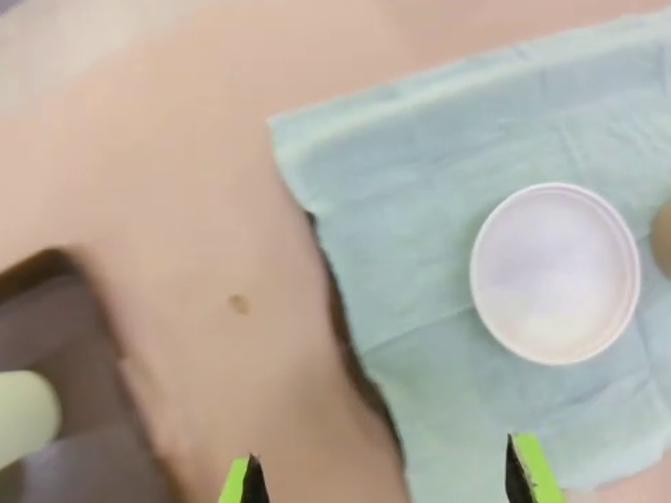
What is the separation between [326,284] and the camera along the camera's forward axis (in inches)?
14.13

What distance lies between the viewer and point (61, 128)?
35.7 cm

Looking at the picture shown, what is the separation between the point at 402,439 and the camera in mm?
336

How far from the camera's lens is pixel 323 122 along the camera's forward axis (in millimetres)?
352

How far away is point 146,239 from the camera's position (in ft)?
1.169

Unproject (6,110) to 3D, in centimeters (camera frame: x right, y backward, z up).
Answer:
(-28.0, -35.5, 12.4)

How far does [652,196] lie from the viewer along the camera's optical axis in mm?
333

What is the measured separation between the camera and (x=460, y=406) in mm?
331

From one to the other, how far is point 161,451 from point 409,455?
18.6 cm

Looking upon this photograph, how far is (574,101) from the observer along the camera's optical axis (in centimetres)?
34.4

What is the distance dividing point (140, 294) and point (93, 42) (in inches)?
8.46

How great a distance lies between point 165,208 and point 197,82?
0.101 meters

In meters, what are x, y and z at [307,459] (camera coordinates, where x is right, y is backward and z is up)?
(-0.022, -0.352, -0.154)

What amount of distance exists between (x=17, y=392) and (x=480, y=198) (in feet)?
1.155

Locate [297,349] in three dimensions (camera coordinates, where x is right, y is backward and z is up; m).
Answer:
(-0.027, -0.355, -0.070)

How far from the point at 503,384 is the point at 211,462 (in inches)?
8.72

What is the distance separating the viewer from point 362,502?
1.151 feet

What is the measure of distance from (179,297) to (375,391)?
159 mm
